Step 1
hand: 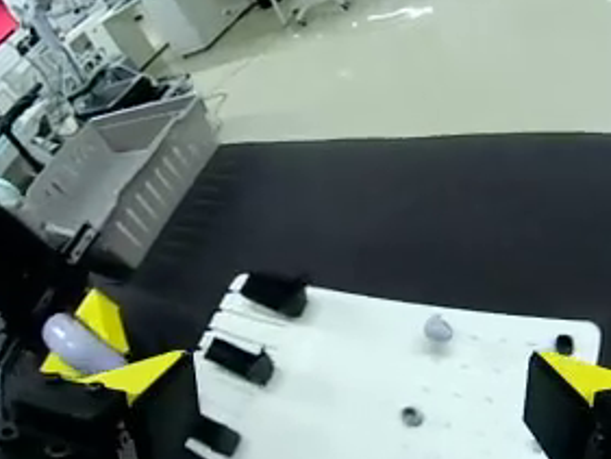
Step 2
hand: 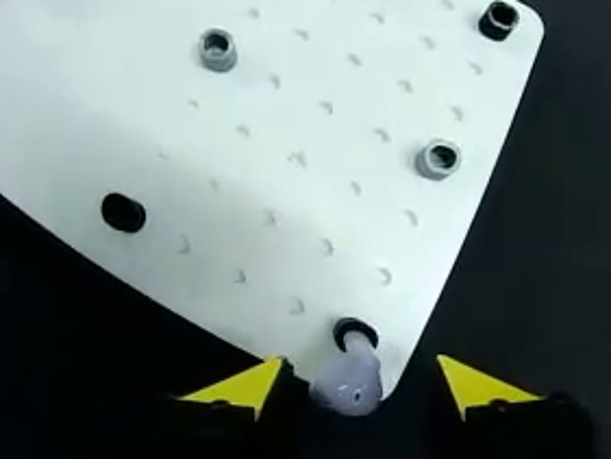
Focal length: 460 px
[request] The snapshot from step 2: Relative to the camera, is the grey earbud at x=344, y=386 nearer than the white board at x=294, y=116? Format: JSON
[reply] {"answer": true}
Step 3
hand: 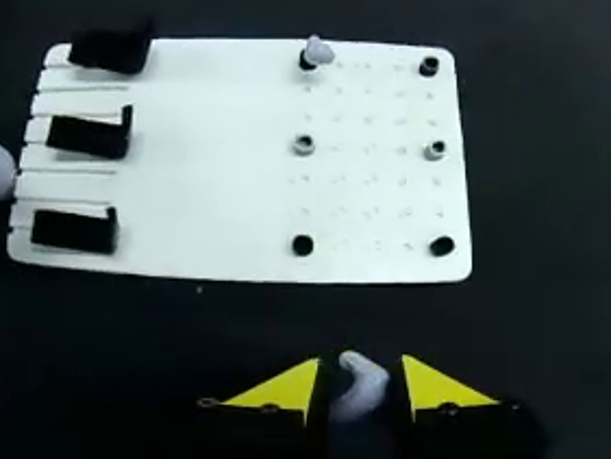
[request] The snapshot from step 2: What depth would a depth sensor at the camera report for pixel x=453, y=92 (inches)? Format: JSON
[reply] {"answer_in": 5.8}
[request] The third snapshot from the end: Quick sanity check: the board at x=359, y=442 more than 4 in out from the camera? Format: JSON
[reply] {"answer": true}
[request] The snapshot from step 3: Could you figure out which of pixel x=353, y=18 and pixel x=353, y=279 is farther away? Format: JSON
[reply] {"answer": "pixel x=353, y=18"}
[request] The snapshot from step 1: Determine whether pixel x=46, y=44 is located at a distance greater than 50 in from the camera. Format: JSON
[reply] {"answer": true}
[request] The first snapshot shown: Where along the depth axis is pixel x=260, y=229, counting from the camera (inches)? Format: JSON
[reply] {"answer_in": 17.9}
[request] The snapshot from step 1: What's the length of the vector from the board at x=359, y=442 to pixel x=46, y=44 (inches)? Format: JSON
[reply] {"answer_in": 126.9}
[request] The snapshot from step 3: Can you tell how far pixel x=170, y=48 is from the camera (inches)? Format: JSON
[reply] {"answer_in": 11.4}
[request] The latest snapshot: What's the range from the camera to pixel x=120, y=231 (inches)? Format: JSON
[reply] {"answer_in": 10.4}
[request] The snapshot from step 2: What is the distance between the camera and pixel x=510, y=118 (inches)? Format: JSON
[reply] {"answer_in": 5.8}
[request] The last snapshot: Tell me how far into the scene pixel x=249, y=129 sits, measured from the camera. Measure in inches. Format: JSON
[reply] {"answer_in": 10.9}
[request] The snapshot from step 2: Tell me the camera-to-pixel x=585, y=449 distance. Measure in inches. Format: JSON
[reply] {"answer_in": 2.7}
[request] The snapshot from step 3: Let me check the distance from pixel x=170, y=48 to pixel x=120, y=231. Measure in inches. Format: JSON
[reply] {"answer_in": 5.0}
